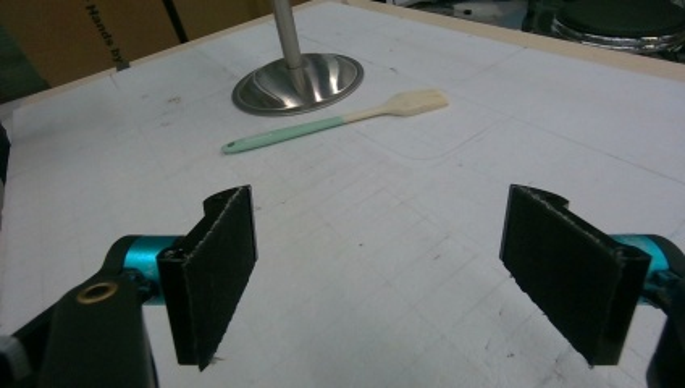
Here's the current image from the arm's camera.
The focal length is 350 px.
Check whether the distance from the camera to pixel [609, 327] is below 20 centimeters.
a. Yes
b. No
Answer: a
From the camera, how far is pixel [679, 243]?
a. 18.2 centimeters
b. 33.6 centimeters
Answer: a
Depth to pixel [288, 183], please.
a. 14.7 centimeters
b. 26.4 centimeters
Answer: b
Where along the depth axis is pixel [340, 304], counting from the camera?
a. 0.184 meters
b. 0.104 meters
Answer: a
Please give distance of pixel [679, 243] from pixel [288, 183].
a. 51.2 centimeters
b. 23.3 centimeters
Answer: b
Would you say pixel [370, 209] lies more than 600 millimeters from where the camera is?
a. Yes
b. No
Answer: b
